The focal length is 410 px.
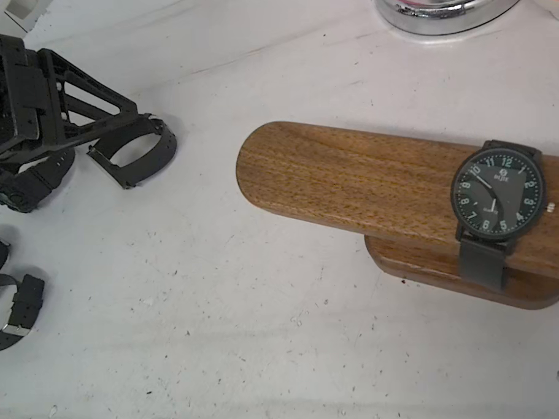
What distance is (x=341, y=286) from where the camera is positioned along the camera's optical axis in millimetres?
305

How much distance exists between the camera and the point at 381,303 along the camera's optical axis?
0.930 feet

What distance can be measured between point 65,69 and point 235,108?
146 millimetres

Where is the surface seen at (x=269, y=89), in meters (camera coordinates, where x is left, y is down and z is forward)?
(0.007, -0.119, 0.454)

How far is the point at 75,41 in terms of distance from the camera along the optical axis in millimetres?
698

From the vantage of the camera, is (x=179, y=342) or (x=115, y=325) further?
(x=115, y=325)

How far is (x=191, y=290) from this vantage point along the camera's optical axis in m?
0.365

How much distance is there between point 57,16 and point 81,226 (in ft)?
1.426

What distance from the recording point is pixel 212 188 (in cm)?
41.6

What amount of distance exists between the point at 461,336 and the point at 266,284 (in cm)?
15.4

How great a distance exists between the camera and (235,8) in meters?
0.564

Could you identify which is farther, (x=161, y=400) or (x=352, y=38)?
(x=352, y=38)

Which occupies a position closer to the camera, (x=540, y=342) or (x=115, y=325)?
(x=540, y=342)

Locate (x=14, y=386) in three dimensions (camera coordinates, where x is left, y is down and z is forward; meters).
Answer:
(0.211, 0.137, 0.395)

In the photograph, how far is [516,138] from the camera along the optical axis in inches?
11.55

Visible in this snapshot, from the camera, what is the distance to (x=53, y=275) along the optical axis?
0.445 meters

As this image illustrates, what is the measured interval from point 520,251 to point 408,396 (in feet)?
0.394

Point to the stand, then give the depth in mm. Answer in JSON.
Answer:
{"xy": [373, 183], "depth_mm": 236}
